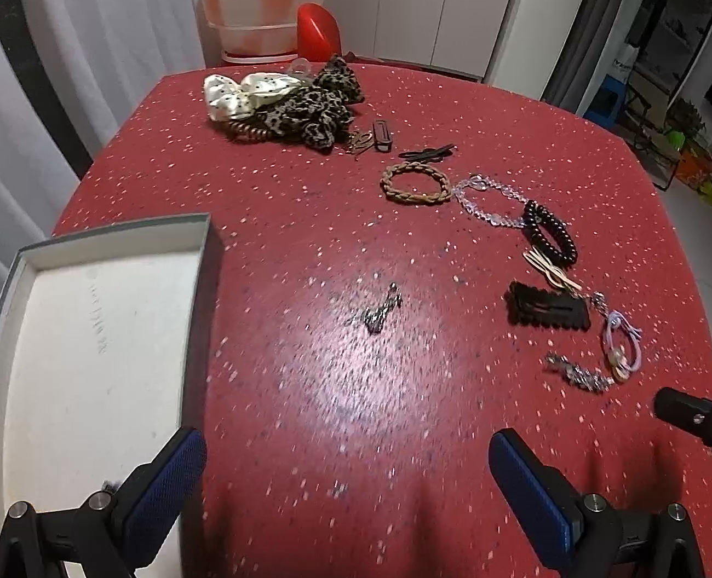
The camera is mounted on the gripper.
1. closer one? the small metal charm at (380, 311) / the round red table at (286, 176)
Use a full sentence.
Comparing the small metal charm at (380, 311) and the round red table at (286, 176), the smaller distance from the camera belongs to the small metal charm.
2. What distance separates the grey-rimmed white box at (89, 352) from the camera? Use a full sentence.
From the look of it, the grey-rimmed white box at (89, 352) is 18.3 centimetres from the camera.
3. I'd like the distance from the camera to the spot at pixel (213, 77). Use a full sentence.
The estimated depth of the spot at pixel (213, 77) from the camera is 27.5 centimetres.
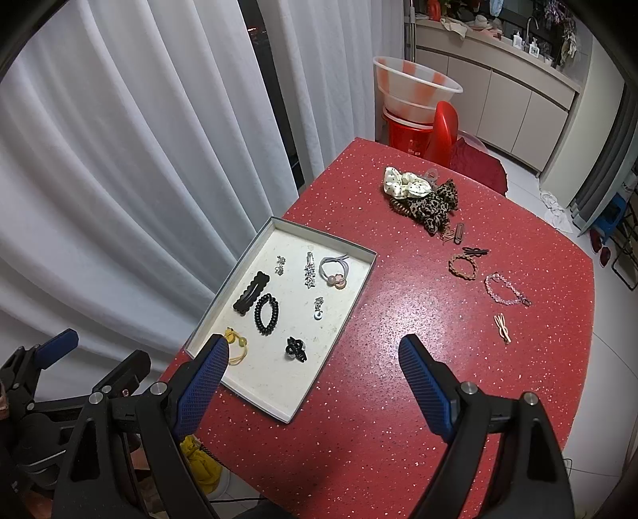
4. What distance separates the curtain at (120, 160) from the camera? Use a full sentence.
From the look of it, the curtain at (120, 160) is 29.0 centimetres from the camera.
5. I'd like the distance from the camera to the spot at pixel (462, 326). Use a full sentence.
The estimated depth of the spot at pixel (462, 326) from the camera is 33.4 centimetres.
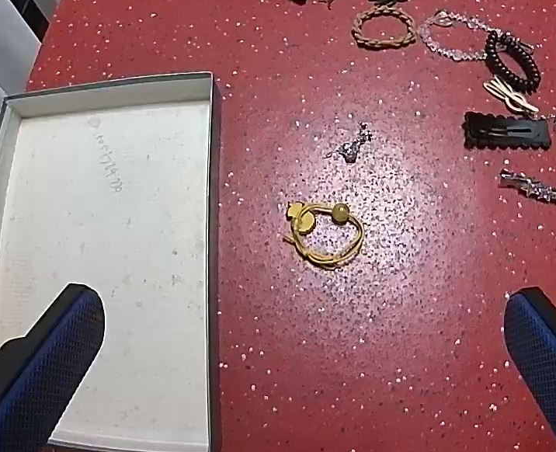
6. What distance separates the spot at pixel (335, 217) from the camera? Use a full sentence.
From the look of it, the spot at pixel (335, 217) is 35.4 centimetres from the camera.
7. I'd like the distance from the camera to the black hair clip at (508, 131). Use a full sentence.
The estimated depth of the black hair clip at (508, 131) from the camera is 36.0 centimetres.
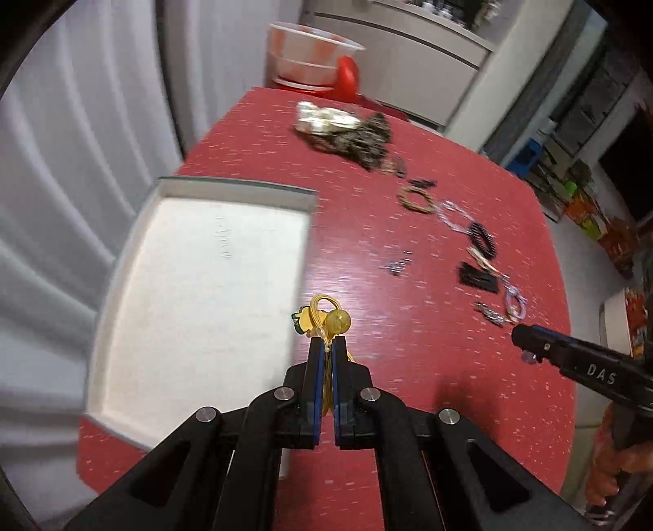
8. What distance separates the spot at pixel (484, 177) from the camera? Use a full sentence.
From the look of it, the spot at pixel (484, 177) is 43.9 centimetres from the camera.
9. I'd like the distance from the camera to the white-lined tray at (196, 286). Use a full sentence.
The estimated depth of the white-lined tray at (196, 286) from the camera is 23.7 centimetres.
